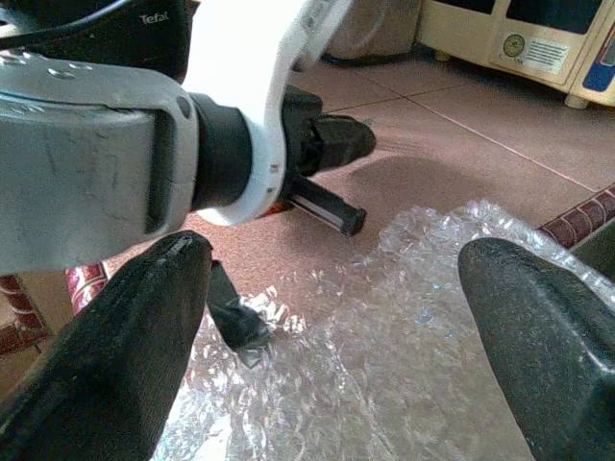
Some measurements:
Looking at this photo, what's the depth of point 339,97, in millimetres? About 351 millimetres
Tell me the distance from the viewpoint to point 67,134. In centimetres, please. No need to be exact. About 9 centimetres
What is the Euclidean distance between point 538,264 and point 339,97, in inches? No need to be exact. About 12 inches
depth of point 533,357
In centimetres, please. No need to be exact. About 7 centimetres
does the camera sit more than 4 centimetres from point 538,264 Yes
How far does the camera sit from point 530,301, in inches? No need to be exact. About 3 inches
